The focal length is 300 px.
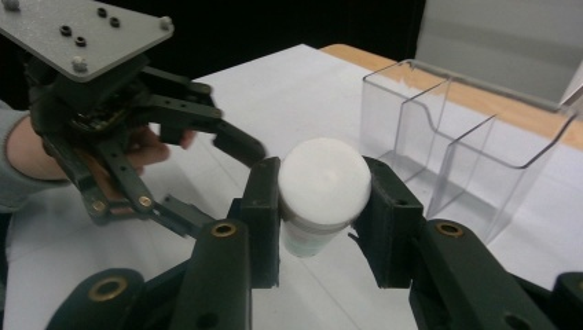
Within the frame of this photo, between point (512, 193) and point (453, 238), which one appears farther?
point (512, 193)

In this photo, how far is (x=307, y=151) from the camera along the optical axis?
0.302 feet

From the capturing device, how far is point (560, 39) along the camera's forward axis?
119.7 cm

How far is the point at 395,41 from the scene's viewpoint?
1357 mm

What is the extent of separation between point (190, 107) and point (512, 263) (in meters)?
0.254

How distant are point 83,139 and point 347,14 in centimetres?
130.8

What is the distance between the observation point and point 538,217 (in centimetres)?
24.2

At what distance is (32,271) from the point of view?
24.5cm

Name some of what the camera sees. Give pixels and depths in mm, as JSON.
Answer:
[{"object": "small bottle", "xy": [316, 200], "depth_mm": 86}, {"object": "white round cap", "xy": [326, 180], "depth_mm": 88}]

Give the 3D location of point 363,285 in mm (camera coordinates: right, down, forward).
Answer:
(52, 86, 213)

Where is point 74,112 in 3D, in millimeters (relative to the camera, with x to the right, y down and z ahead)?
(-119, -29, 164)

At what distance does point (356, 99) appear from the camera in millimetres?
422

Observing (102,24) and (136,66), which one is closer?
(102,24)

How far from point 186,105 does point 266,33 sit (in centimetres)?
93.8

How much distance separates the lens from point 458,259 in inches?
2.34

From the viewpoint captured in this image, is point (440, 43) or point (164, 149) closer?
point (164, 149)

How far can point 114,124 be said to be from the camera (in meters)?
0.179

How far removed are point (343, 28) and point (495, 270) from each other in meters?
1.391
